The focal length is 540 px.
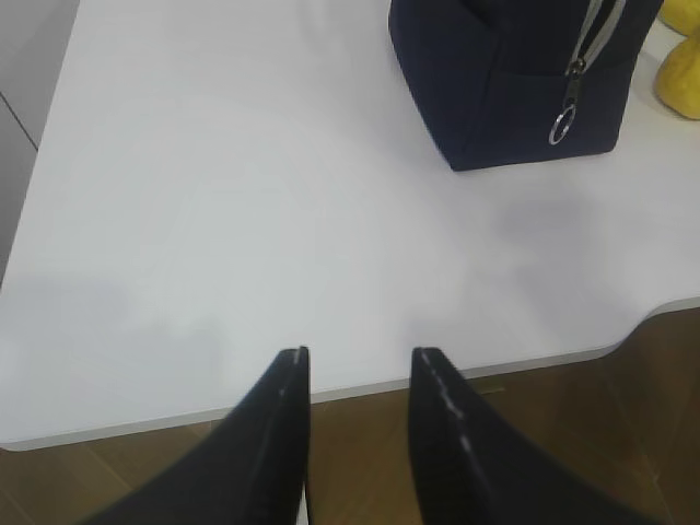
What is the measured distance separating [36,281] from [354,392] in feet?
0.811

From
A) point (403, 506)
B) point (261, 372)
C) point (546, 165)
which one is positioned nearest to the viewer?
point (261, 372)

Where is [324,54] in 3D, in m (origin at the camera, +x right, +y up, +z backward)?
(-0.027, 0.197, -0.558)

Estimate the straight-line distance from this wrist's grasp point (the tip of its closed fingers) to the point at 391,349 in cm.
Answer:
24.9

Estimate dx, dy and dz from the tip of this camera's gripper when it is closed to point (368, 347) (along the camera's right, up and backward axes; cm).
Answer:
(1.0, -3.8, -24.5)

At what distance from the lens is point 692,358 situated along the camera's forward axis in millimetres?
1094

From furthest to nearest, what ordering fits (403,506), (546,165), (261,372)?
(403,506) > (546,165) > (261,372)

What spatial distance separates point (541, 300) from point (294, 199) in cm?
20.5

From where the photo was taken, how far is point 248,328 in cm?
37.5

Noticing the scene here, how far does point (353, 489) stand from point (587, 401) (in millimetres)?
477

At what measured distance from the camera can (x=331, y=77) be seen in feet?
1.759

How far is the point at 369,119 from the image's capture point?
1.636 ft

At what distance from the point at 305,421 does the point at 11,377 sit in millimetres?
331

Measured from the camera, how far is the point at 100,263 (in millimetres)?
407

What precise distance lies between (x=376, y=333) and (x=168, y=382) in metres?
0.141

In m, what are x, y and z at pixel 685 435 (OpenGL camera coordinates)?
(0.623, -0.355, -1.009)

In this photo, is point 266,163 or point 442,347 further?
point 266,163

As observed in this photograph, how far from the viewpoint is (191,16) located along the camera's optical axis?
0.598m

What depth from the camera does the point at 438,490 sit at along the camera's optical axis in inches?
3.58

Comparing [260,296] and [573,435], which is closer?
[260,296]

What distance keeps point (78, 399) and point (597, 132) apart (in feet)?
1.419

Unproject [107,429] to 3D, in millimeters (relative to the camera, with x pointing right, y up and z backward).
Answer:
(-152, -116, -342)

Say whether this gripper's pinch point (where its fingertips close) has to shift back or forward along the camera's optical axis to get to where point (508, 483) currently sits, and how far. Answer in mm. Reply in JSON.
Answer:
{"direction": "back", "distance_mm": 51}

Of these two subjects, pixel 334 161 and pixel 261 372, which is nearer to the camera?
pixel 261 372

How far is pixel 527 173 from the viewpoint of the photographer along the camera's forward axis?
45.6 centimetres

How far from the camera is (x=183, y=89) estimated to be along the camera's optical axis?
0.525 meters

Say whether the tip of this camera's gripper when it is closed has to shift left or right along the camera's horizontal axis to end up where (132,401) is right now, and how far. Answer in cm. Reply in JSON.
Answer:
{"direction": "left", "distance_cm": 14.1}
